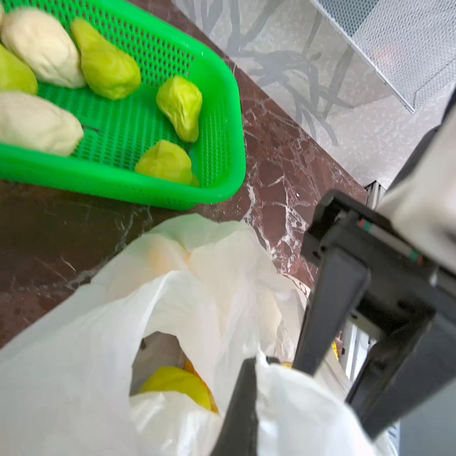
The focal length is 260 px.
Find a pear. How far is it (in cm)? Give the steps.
Pixel: (110, 70)
Endpoints: (85, 79), (113, 45)
Size in the image = √((113 − 85)² + (79 − 45)²) = 44 px
Physical size ≈ 5.7 cm
Depth = focal length × physical size ÷ size in the image = 260 × 5.7 ÷ 44 = 33.7 cm
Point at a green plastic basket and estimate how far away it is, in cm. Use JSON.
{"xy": [128, 124], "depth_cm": 37.9}
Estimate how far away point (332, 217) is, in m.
0.14
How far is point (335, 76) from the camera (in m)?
0.61
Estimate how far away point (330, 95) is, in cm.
64.5
